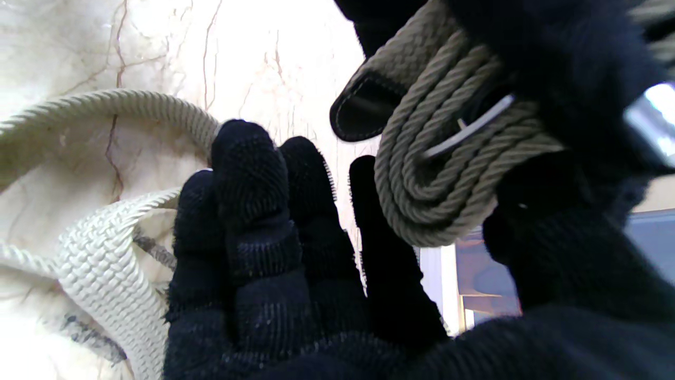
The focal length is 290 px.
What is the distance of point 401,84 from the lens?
3.64 inches

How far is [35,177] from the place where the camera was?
0.139 m

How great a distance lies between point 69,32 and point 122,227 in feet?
0.420

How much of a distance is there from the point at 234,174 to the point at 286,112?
0.279 metres

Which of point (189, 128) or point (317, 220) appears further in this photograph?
point (189, 128)

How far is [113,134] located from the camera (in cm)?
17.2

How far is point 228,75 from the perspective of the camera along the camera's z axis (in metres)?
0.264

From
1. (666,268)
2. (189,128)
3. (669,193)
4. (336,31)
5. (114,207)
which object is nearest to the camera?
(114,207)

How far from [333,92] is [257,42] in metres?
0.170

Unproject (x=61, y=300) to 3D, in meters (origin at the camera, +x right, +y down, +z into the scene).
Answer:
(-0.137, 0.055, 0.141)

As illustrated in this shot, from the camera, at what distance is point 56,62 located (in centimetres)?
15.2

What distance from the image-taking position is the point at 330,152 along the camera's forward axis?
1.383ft

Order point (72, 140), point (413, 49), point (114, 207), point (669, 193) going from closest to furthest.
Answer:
1. point (413, 49)
2. point (114, 207)
3. point (72, 140)
4. point (669, 193)

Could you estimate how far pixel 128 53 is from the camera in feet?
0.615

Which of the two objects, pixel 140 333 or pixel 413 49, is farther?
pixel 140 333

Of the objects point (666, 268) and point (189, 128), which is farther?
point (666, 268)

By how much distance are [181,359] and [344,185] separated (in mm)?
385

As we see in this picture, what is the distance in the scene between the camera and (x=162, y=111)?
18.5cm

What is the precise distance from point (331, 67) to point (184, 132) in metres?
0.317

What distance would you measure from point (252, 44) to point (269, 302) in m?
0.300

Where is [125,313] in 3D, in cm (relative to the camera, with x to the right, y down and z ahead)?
(-9.7, 5.7, 13.1)

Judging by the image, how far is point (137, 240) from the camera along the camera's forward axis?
176mm

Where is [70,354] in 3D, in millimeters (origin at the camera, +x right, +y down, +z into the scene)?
(-133, 82, 141)
